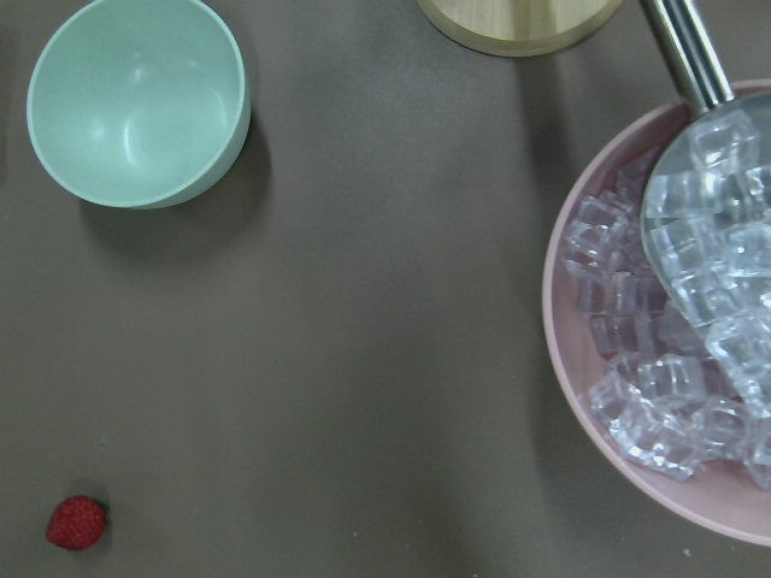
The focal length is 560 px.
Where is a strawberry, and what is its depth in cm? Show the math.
Position in the image: (78, 522)
Endpoints: (53, 511), (100, 535)
Apparent size = sqrt((100 - 53)^2 + (535 - 511)^2) = 53 px
True size ≈ 3.1 cm
Depth = focal length * true size / apparent size = 560 * 3.1 / 53 = 32.8 cm
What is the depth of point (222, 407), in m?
0.353
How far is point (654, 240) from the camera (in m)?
0.249
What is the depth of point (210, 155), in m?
0.367
